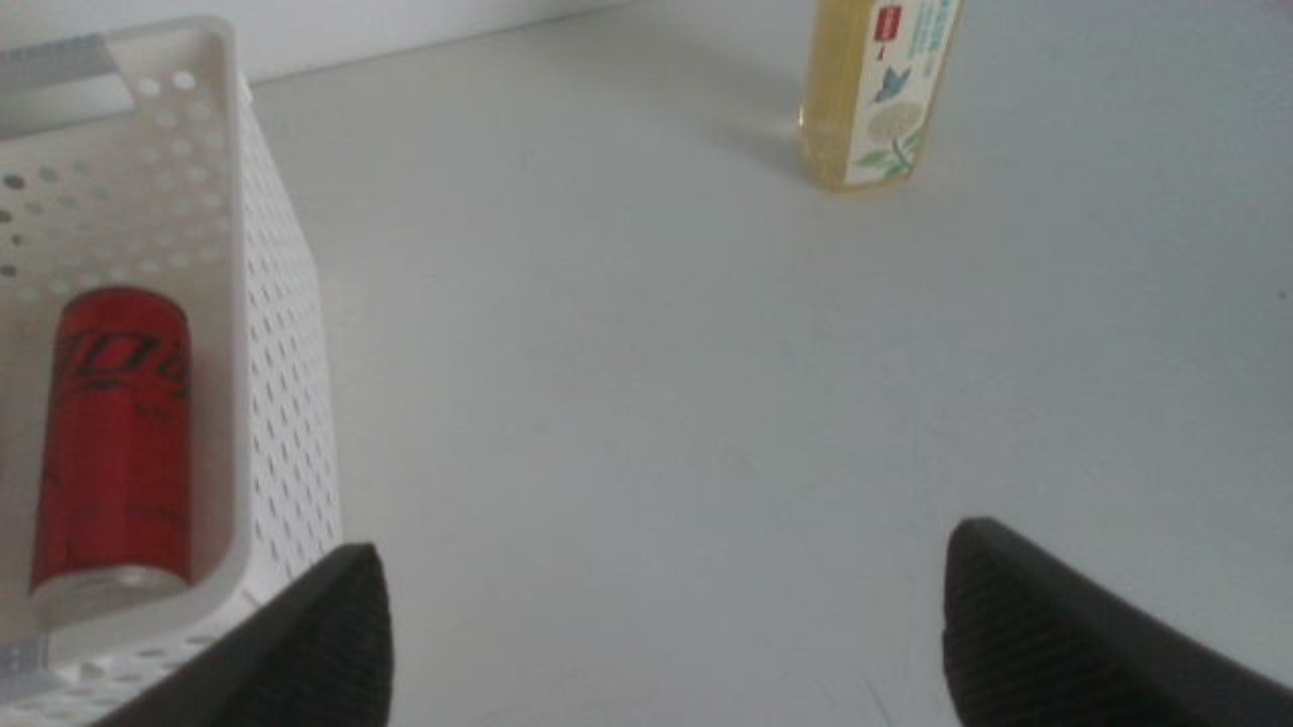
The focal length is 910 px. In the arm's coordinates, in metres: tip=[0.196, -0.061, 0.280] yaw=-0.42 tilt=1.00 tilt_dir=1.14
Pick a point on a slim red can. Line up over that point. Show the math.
Slim red can: at (112, 439)
Where the gripper would land: below the picture
Offset right in the picture ≈ -0.210 m
Offset up in the picture ≈ 0.147 m
Picture right, in the arm's axes = (cos(yaw), sin(yaw)) = (cos(-0.42), sin(-0.42)) = (0.913, -0.408)
Picture up, in the arm's axes = (-sin(yaw), cos(yaw)) = (0.408, 0.913)
Move = offset right × picture right + offset up × picture up = -0.210 × (0.913, -0.408) + 0.147 × (0.408, 0.913) = (-0.132, 0.220) m
New position = tip + move = (0.196, -0.061) + (-0.132, 0.220) = (0.064, 0.159) m
Length of the move = √((-0.132)² + 0.220²) = 0.257 m
Lined up before the move (within 0.02 m)? 0.257 ≥ 0.02, so no
